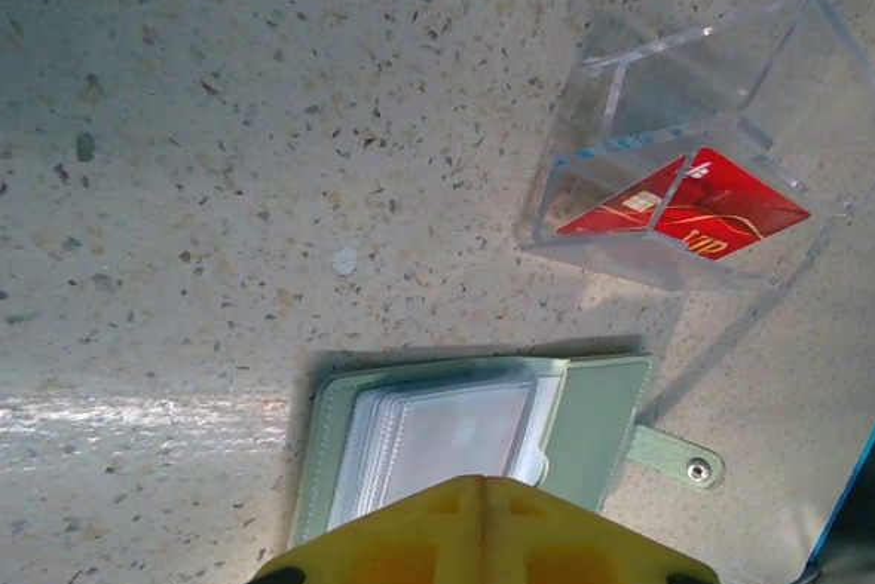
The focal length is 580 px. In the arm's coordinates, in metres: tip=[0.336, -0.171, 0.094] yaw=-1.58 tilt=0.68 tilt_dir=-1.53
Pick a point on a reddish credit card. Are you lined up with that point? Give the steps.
Reddish credit card: at (721, 208)
Going straight down, the gripper lands at: (287, 322)
Gap right in the image ≈ 0.126 m
Gap up in the image ≈ 0.018 m
Image right, in the arm's axes = (cos(yaw), sin(yaw)) = (cos(-1.58), sin(-1.58)) = (-0.009, -1.000)
Image up, in the arm's axes = (-sin(yaw), cos(yaw)) = (1.000, -0.009)
Move = gap right × image right + gap up × image up = 0.126 × (-0.009, -1.000) + 0.018 × (1.000, -0.009) = (0.017, -0.126) m
Target = tip + move = (0.336, -0.171) + (0.017, -0.126) = (0.353, -0.297) m
Length of the move = √(0.017² + (-0.126)²) = 0.127 m
Lined up (within 0.02 m)? 0.127 ≥ 0.02, so no
